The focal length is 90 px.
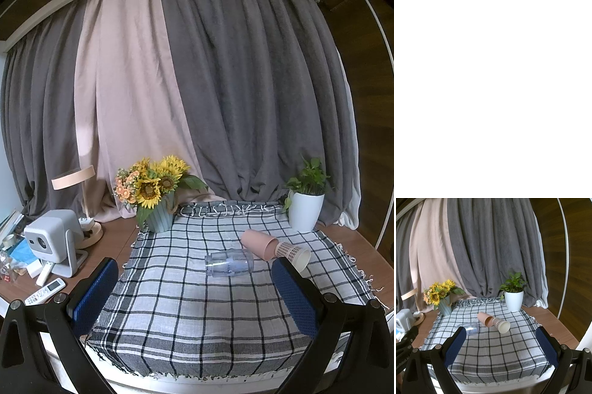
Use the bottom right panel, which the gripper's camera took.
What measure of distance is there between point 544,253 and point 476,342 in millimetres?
747

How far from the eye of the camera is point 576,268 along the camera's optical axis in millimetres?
316

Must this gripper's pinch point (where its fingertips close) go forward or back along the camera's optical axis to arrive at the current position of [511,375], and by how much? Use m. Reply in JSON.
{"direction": "forward", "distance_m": 0.142}

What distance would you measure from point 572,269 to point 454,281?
0.833 meters

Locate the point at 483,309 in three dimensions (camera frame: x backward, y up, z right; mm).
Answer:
(-723, -109, -85)

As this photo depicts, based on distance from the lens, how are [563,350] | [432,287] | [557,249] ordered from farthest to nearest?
[432,287] > [557,249] > [563,350]

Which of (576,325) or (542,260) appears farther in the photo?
(542,260)

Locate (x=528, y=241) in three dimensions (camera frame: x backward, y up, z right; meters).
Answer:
(-0.530, 0.381, 0.225)

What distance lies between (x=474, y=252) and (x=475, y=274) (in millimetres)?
176

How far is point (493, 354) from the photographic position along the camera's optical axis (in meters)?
0.354

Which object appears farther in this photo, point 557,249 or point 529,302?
point 529,302

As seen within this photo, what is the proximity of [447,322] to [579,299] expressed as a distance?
32.92 inches

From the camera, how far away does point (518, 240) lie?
22.54 inches

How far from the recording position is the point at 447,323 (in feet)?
1.929

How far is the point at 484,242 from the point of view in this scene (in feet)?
2.027

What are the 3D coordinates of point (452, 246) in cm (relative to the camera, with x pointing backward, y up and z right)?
(-63.6, 41.4, -34.7)

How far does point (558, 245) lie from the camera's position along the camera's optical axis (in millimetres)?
404

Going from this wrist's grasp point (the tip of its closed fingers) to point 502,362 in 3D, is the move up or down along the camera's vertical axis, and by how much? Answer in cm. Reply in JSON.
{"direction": "down", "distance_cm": 22.6}

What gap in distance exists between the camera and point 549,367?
258mm

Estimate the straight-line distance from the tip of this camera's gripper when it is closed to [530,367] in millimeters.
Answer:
308

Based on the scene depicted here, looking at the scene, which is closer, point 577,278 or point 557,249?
point 577,278

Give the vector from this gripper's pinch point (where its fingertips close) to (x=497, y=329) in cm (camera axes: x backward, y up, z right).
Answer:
(-38.0, -14.7, 0.9)

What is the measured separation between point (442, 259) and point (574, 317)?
0.986m

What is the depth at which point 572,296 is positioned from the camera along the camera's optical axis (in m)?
0.373

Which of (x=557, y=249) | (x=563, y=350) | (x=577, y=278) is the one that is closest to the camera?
(x=563, y=350)

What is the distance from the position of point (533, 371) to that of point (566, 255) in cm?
61.6

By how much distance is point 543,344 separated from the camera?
0.080 meters
